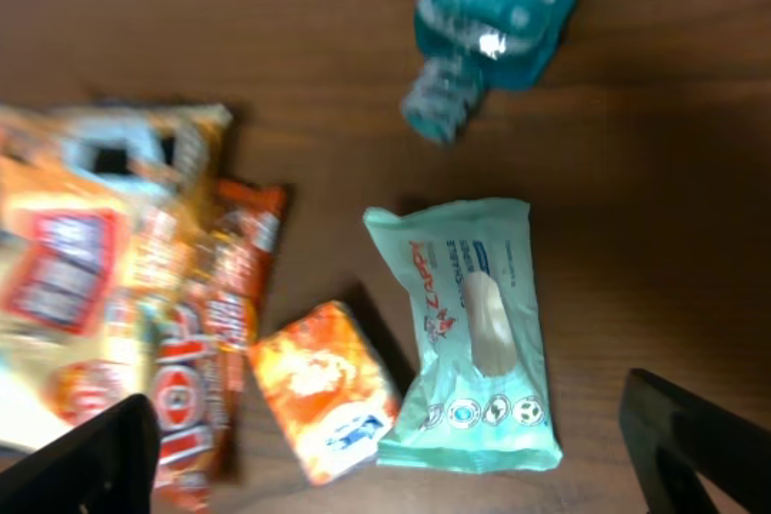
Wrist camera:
How would the gripper need to translate, in its own coordinates, for its tips to touch the blue bottle? (Unit: centimetres) 5.4cm to the right, 7.3cm up, 17.4cm forward
What forward advance puts the fingertips level with the mint-green bag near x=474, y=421? (Unit: centimetres) 7.3cm
Based on this wrist cam shot, is the mint-green bag left of where the TCP is now? Answer yes or no. no
